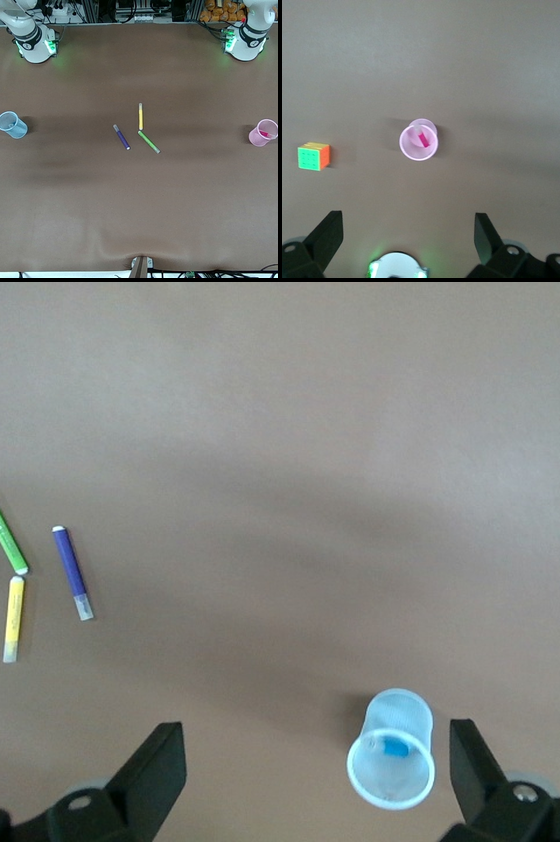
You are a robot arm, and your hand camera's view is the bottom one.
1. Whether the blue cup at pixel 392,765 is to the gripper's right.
yes
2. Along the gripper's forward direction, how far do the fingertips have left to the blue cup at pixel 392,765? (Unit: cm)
approximately 34.0 cm
